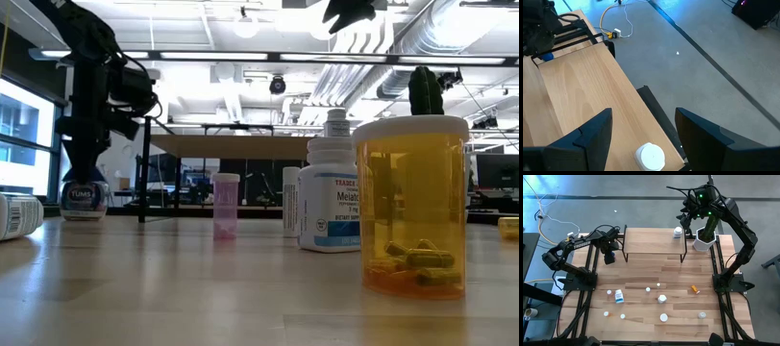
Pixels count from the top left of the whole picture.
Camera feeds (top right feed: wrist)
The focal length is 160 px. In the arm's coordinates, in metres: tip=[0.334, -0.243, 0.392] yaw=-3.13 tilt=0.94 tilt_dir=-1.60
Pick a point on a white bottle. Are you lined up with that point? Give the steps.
White bottle: at (650, 157)
Going straight down, the gripper lands at: (630, 162)
Gap right in the image: about 0.028 m
Gap up in the image: about -0.003 m
Image right, in the arm's axes = (cos(yaw), sin(yaw)) = (cos(-3.13), sin(-3.13)) = (-1.000, -0.012)
Image up, in the arm's axes = (-sin(yaw), cos(yaw)) = (0.012, -1.000)
Move = gap right * image right + gap up * image up = 0.028 * (-1.000, -0.012) + (-0.003) * (0.012, -1.000) = (-0.028, 0.003) m
New position = tip + move = (0.334, -0.243) + (-0.028, 0.003) = (0.306, -0.240) m
Distance to move = sqrt((-0.028)^2 + 0.003^2) = 0.028 m
Lined up (within 0.02 m)? 0.028 >= 0.02, so no
